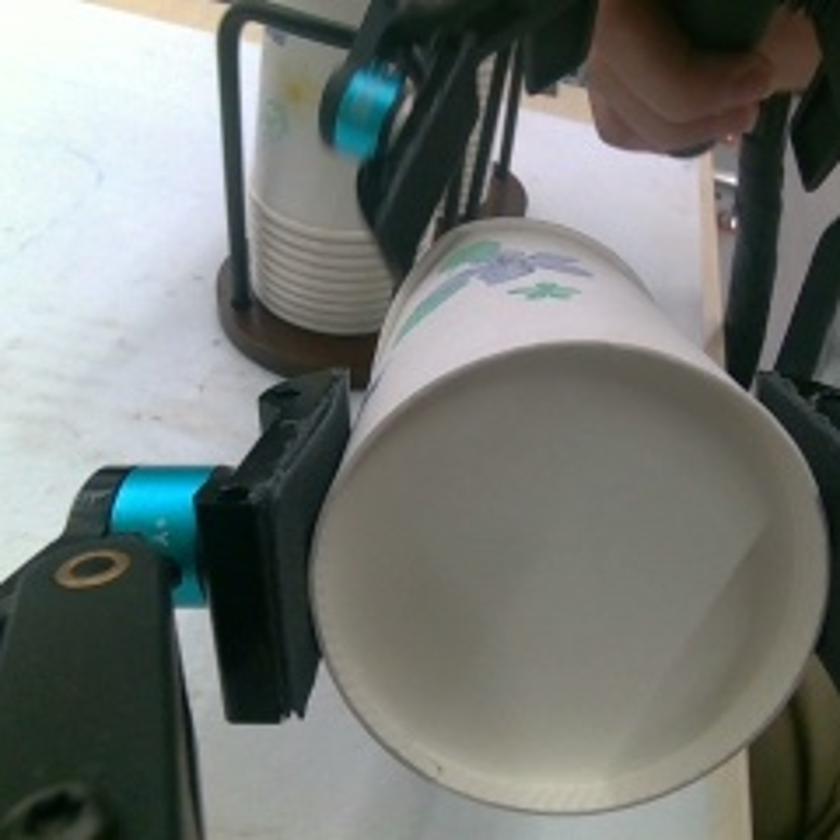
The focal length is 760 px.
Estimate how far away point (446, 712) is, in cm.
8.5
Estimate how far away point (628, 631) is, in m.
0.084
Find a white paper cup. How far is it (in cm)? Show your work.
Pixel: (572, 544)
Endpoints: (348, 458), (821, 613)
Size in pixels = sqrt((821 - 348)^2 + (613 - 458)^2) = 498 px
Physical size ≈ 5.4 cm
Distance = focal length * physical size / size in pixels = 760 * 5.4 / 498 = 8.2 cm
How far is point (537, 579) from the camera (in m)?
0.082
